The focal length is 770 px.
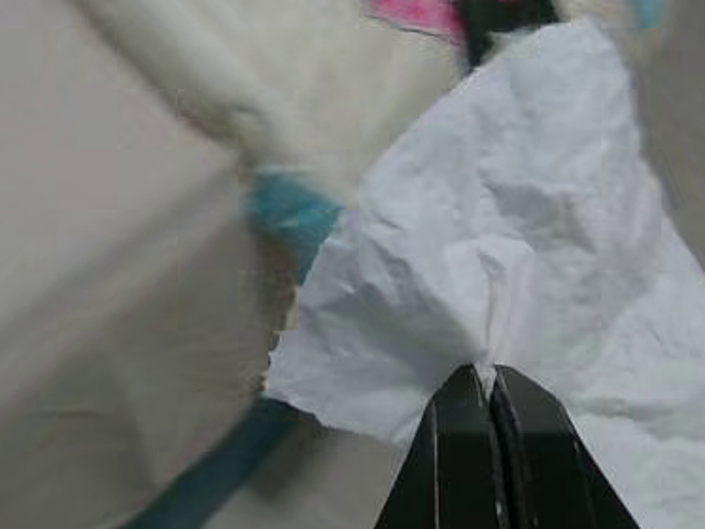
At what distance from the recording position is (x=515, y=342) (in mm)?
113

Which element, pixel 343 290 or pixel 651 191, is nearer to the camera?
pixel 343 290

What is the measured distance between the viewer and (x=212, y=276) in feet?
1.86

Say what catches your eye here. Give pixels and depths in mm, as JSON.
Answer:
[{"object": "crumpled white tissue", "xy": [571, 282], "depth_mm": 124}]

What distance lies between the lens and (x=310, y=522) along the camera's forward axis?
0.88 meters

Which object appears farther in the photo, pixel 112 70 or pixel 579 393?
pixel 112 70

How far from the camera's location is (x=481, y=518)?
74mm

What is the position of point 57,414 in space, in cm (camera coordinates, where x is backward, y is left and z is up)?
(-51.5, 19.3, -10.0)

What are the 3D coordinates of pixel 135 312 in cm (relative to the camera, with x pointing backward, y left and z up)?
(-52.5, 14.5, -3.3)

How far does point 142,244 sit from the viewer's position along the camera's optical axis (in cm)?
51.4

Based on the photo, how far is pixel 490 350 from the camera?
109 mm

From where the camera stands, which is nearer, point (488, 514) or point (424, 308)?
point (488, 514)

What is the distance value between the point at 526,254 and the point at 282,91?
441 millimetres

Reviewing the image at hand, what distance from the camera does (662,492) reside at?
0.404ft

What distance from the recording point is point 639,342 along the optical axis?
136 millimetres

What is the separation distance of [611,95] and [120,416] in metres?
0.50

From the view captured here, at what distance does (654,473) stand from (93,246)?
43.3 centimetres

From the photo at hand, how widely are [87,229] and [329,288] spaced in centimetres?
41.6
